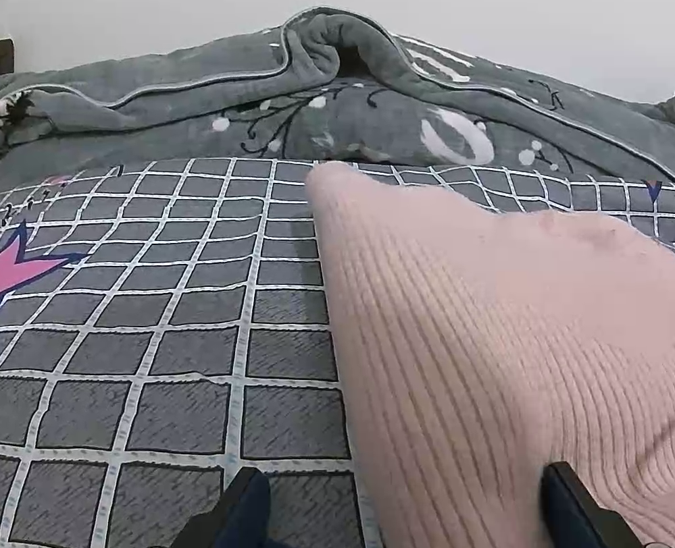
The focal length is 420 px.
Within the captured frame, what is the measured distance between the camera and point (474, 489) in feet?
0.278

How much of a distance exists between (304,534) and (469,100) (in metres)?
0.495

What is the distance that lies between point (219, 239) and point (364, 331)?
0.193 m

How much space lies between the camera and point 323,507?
0.105m

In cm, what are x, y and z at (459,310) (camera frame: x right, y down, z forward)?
(3.9, 1.1, 12.8)

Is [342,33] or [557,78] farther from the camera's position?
[557,78]

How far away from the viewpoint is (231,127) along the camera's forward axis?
1.461 feet

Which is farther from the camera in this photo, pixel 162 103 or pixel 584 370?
pixel 162 103

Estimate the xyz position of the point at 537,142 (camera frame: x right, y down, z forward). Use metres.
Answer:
(0.239, -0.176, 0.462)

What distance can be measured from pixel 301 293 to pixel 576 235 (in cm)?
16.1

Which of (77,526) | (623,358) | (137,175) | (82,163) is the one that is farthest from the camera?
(82,163)

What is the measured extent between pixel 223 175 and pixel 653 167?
53.3cm

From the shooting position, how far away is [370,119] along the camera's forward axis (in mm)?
445

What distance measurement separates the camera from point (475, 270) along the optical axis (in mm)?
150

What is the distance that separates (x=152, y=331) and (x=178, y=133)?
12.88 inches

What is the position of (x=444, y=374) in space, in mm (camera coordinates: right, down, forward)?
(29, 27, 108)

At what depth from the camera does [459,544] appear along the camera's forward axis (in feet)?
0.250

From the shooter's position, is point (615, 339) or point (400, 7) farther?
point (400, 7)

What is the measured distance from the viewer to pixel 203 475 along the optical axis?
11.4 centimetres

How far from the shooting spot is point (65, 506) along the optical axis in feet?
0.319

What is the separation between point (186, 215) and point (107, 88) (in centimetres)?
28.5

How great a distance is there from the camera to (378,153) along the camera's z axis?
0.460 metres

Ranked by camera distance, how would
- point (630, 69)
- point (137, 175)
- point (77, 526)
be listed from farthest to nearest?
point (630, 69) > point (137, 175) > point (77, 526)
